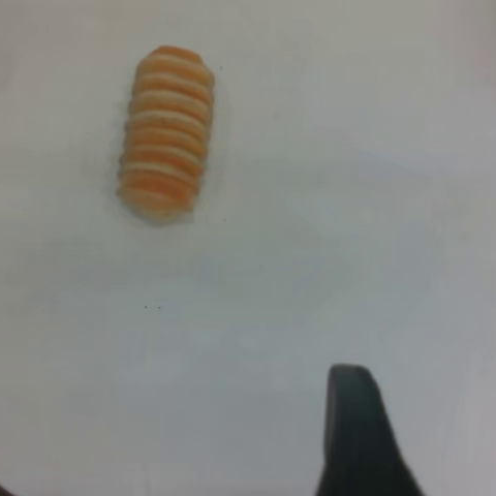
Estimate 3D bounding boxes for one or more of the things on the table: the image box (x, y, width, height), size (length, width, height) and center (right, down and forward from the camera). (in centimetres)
1. orange ridged bread roll: [118, 47, 96, 174]; [14.0, 6.1, 4.6]; [-6.0, -8.6, 47.9] cm

